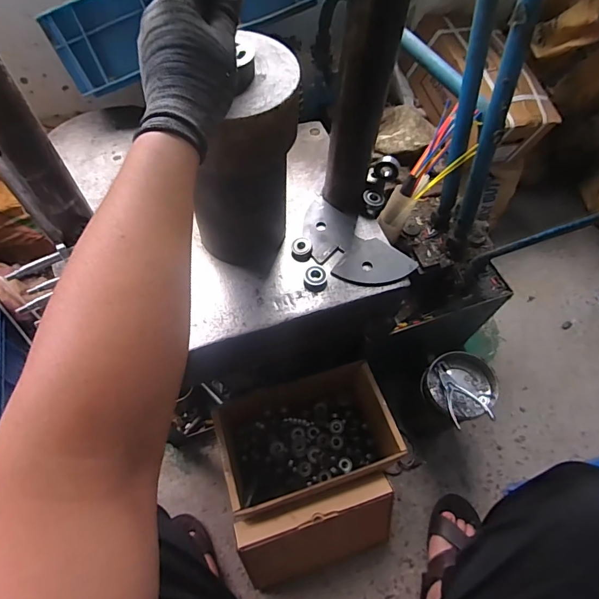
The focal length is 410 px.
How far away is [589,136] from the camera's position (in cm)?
126.0

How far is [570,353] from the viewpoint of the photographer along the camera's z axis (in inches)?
42.10

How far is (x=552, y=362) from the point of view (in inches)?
41.56

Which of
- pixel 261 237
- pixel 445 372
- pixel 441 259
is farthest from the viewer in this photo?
pixel 445 372

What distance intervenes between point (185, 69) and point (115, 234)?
0.156 meters

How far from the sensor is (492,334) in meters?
1.081

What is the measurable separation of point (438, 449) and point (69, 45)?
1.033 meters

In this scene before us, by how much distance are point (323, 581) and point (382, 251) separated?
65.3cm

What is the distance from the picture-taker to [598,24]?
2.841 feet

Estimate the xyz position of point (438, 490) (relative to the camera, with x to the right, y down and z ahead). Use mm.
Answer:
(302, 413, 882)

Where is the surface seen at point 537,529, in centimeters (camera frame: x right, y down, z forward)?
(24.9, 24.0, 42.6)

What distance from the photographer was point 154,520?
23.1 cm

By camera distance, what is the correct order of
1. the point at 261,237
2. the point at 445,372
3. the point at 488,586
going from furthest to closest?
the point at 445,372 > the point at 261,237 > the point at 488,586

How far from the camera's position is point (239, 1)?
344 mm

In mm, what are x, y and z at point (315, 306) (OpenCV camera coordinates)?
(22, 10, 577)

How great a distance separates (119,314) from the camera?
0.751 ft

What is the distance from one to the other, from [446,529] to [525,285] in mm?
687

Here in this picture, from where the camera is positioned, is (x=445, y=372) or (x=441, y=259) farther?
(x=445, y=372)

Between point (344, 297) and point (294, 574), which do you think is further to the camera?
point (294, 574)

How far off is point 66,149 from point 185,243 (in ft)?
1.748

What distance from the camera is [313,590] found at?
2.573 ft

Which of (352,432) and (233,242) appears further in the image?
(352,432)

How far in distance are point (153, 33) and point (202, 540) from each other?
847mm
